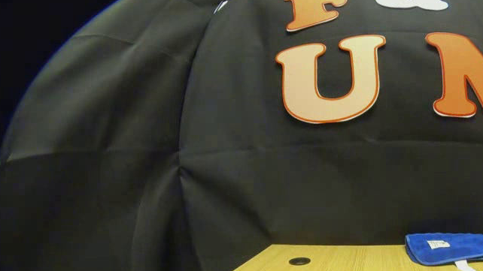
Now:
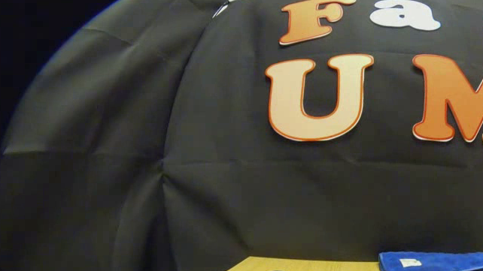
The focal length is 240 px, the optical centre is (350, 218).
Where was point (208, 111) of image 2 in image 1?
[220, 101]
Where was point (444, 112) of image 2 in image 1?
[464, 88]
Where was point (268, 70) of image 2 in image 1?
[278, 57]
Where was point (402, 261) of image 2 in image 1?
[430, 243]
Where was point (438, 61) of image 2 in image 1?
[452, 39]
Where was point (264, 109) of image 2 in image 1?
[278, 95]
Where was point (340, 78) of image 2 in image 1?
[353, 59]
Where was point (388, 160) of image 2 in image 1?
[410, 138]
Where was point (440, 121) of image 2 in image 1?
[461, 97]
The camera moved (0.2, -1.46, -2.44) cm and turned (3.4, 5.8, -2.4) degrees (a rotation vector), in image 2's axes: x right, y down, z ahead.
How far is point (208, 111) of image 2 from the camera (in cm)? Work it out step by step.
Match in image 1: (220, 101)
Lens distortion: too large to triangulate
Depth by eye ≈ 57.4 cm
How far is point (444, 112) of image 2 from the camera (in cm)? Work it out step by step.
Match in image 1: (464, 88)
Lens distortion: too large to triangulate
Depth by eye ≈ 56.9 cm
